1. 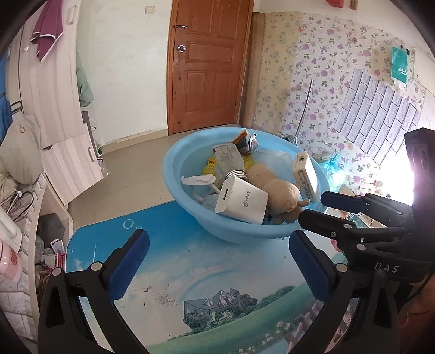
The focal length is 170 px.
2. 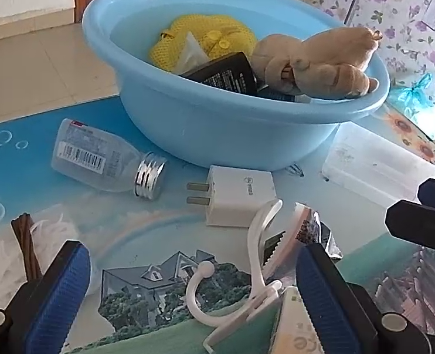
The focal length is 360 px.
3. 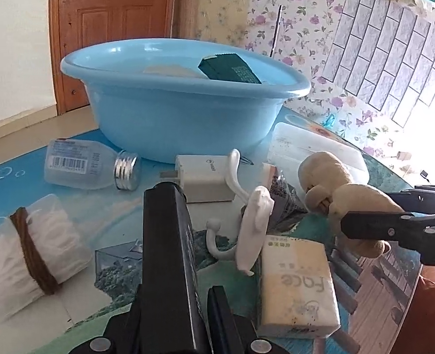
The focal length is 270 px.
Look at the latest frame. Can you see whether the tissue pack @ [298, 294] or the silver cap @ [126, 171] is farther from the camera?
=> the silver cap
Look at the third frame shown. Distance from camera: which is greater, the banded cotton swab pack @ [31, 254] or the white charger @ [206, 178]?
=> the white charger
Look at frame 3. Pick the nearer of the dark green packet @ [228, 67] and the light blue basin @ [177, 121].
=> the light blue basin
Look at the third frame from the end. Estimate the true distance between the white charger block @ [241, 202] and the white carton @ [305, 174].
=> 9.6 cm
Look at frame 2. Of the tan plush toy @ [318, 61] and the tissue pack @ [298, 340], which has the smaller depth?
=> the tissue pack
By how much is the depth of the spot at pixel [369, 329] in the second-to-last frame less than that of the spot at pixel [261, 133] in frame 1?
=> 25.2 cm
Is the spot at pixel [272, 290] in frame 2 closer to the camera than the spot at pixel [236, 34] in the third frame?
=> yes
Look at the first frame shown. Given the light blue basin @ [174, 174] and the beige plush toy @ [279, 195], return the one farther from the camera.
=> the light blue basin
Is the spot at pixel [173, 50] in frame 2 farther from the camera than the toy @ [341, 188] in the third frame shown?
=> yes
